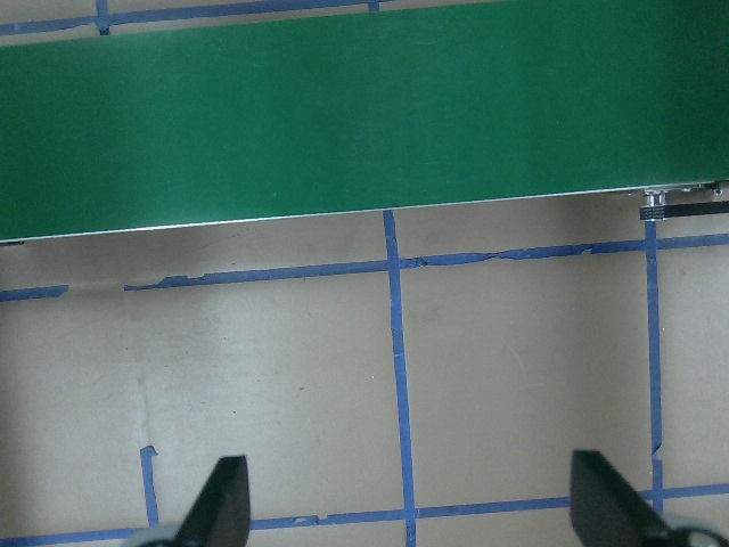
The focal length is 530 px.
### Along the viewing direction, how far away is the surface at (x=342, y=324), in millimetres?
Somewhere near 500 millimeters.

### I want to know how far the surface at (x=635, y=104) is from the camera. Measure in millimetres.
409 millimeters from the camera.

### Estimate the real-world distance between the surface at (x=121, y=193) and the surface at (x=342, y=324). Measure in millimetres.
Close to 220 millimeters.

### For this image, determine the depth of the surface at (x=496, y=181). Measure in millimetres.
Maybe 410 millimeters.

